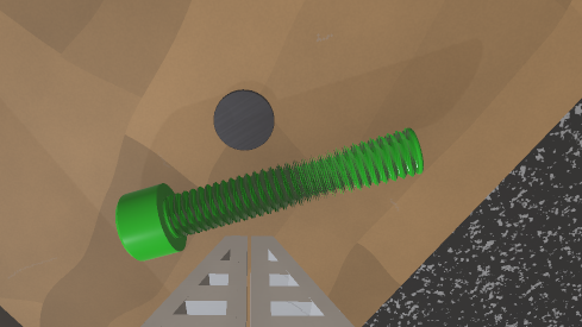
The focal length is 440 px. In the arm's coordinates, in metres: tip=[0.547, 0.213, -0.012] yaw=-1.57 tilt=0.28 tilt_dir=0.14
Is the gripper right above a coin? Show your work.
Coin: pixel (244, 119)
Where the gripper would land: (257, 156)
Offset right in the image ≈ -0.004 m
Offset up in the image ≈ 0.013 m
Image right, in the arm's axes = (cos(yaw), sin(yaw)) = (cos(-1.57), sin(-1.57)) = (0.001, -1.000)
Image up, in the arm's axes = (-sin(yaw), cos(yaw)) = (1.000, 0.001)
Move = offset right × image right + offset up × image up = -0.004 × (0.001, -1.000) + 0.013 × (1.000, 0.001) = (0.013, 0.004) m
Target = tip + move = (0.547, 0.213) + (0.013, 0.004) = (0.560, 0.217) m
Distance to move = √(0.013² + 0.004²) = 0.014 m
Lined up (within 0.02 m)? 0.014 < 0.02, so yes
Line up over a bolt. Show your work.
Bolt: pixel (176, 217)
Where the gripper would land: (257, 156)
Offset right in the image ≈ -0.026 m
Offset up in the image ≈ -0.016 m
Image right, in the arm's axes = (cos(yaw), sin(yaw)) = (cos(-1.57), sin(-1.57)) = (0.001, -1.000)
Image up, in the arm's axes = (-sin(yaw), cos(yaw)) = (1.000, 0.001)
Move = offset right × image right + offset up × image up = -0.026 × (0.001, -1.000) + (-0.016) × (1.000, 0.001) = (-0.016, 0.026) m
Target = tip + move = (0.547, 0.213) + (-0.016, 0.026) = (0.531, 0.239) m
Distance to move = √((-0.016)² + 0.026²) = 0.031 m
Lined up before the move (within 0.02 m)? 0.031 ≥ 0.02, so no
